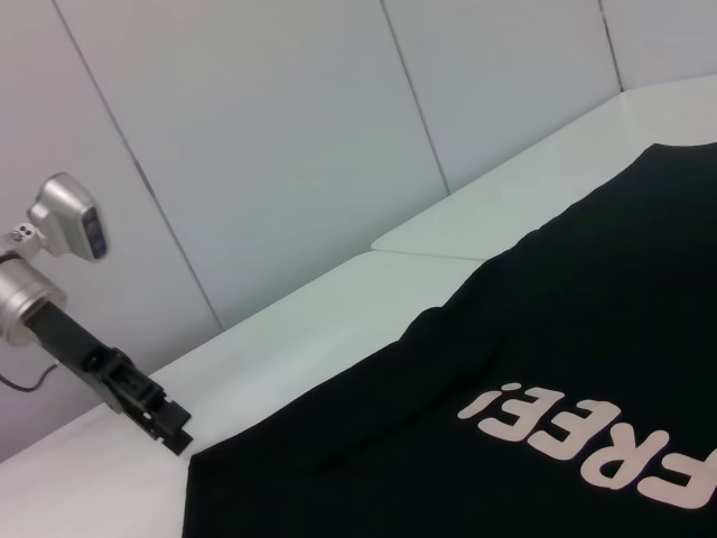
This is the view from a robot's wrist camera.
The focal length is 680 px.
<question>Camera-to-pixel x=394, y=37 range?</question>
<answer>About 37.2 in from the camera.</answer>
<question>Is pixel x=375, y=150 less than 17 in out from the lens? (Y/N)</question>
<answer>N</answer>
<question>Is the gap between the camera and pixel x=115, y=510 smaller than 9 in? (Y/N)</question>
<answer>N</answer>
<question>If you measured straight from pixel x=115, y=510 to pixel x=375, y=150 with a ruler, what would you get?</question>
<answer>About 23.3 in, straight-line.</answer>
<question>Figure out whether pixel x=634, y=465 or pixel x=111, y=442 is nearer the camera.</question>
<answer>Pixel x=634, y=465.</answer>
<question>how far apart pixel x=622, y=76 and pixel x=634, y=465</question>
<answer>Approximately 36.3 in.</answer>
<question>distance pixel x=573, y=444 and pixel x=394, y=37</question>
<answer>approx 27.6 in</answer>
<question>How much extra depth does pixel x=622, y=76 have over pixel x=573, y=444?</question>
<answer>The gap is 29.0 in.</answer>
